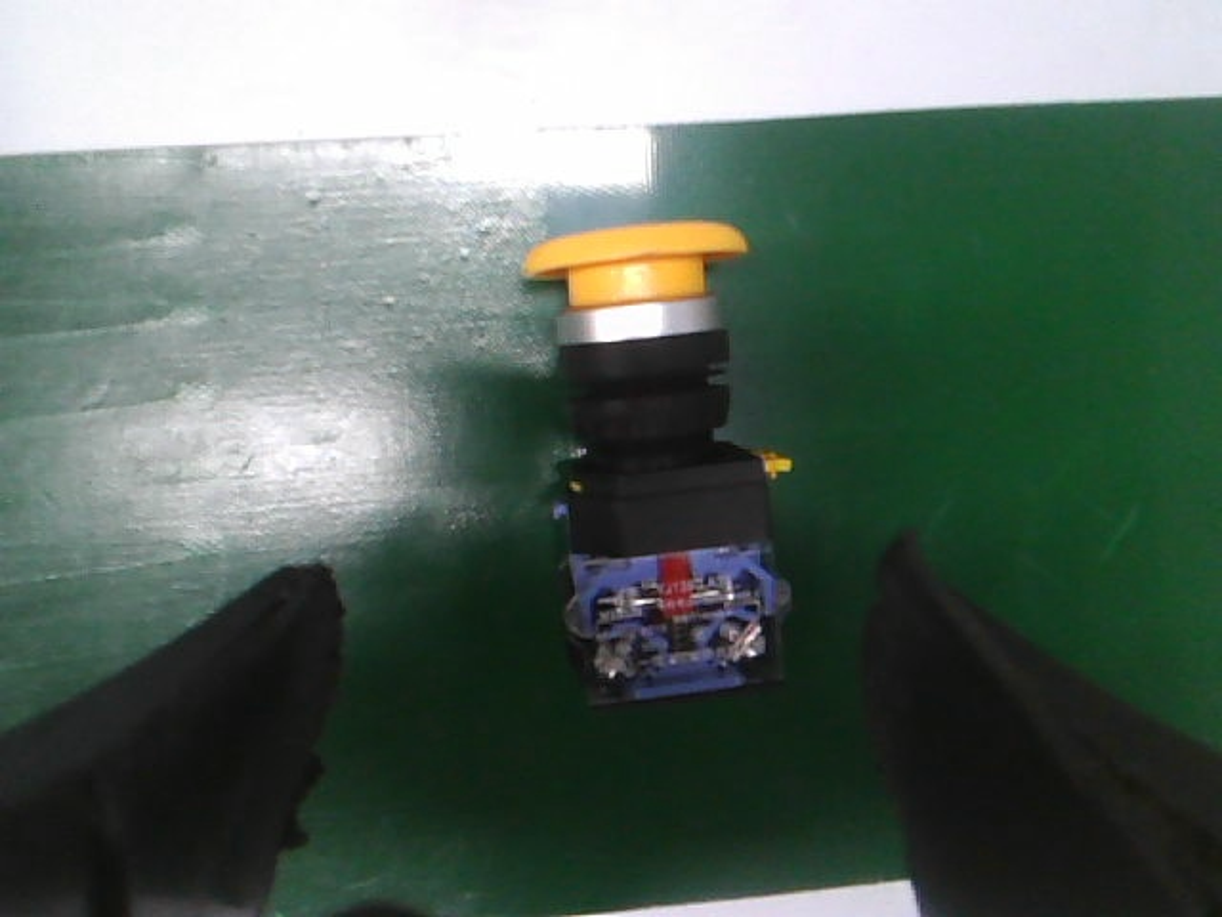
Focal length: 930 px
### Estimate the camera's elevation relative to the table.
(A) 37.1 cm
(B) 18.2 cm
(B)

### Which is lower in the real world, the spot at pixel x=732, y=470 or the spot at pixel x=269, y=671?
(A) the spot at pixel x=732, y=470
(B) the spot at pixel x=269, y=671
(A)

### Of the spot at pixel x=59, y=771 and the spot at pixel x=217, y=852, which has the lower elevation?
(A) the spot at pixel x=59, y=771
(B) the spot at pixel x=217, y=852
(B)

